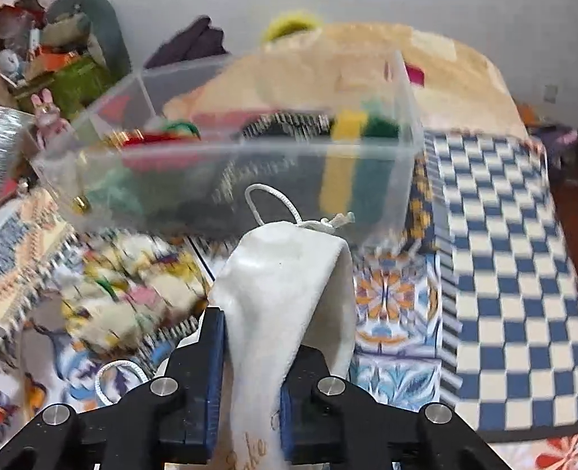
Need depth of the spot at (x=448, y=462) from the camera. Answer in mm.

54 mm

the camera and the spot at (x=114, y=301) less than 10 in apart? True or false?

true

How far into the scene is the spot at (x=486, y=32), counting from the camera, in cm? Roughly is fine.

120 cm

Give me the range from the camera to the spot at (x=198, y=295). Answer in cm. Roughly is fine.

19 cm

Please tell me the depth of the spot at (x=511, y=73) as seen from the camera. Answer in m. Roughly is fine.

1.30 m

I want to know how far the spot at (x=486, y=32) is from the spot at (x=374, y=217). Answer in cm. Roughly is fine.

161 cm

